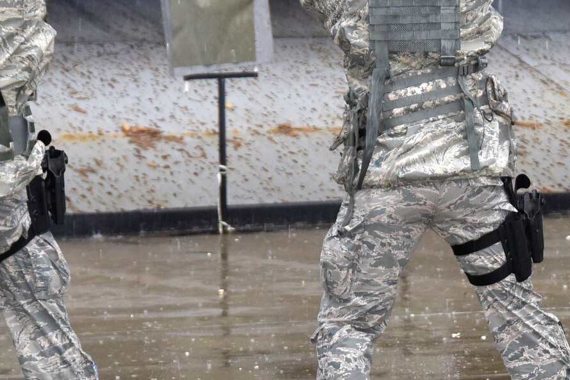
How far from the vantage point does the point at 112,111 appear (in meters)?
20.4

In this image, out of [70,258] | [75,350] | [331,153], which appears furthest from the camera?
[331,153]

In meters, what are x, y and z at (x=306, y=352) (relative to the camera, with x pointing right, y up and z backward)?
(0.08, -0.60, -11.69)

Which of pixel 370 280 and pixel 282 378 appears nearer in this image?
pixel 370 280

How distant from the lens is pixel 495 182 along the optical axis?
7926 mm

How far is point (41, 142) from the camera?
25.6 ft

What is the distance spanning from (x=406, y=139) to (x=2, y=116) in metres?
1.04

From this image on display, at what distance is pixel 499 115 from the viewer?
806cm

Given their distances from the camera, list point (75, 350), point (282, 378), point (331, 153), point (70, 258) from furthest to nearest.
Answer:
point (331, 153) → point (70, 258) → point (282, 378) → point (75, 350)

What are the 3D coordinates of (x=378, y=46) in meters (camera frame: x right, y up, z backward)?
(0.23, 0.36, -7.90)

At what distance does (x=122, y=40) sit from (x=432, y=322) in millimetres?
10388

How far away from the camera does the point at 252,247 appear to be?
1731 centimetres

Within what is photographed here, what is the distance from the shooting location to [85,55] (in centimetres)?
2208

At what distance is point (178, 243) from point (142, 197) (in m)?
0.99

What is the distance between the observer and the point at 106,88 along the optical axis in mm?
21015

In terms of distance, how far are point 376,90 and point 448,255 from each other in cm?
869

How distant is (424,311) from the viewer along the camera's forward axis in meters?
13.3

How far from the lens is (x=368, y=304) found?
312 inches

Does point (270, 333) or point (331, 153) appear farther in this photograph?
point (331, 153)

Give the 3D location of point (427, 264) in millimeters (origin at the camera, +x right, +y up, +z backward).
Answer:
(725, -377, -16001)

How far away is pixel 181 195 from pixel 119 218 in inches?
19.9

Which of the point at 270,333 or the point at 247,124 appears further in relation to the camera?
the point at 247,124

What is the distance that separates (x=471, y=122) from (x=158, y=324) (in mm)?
5245
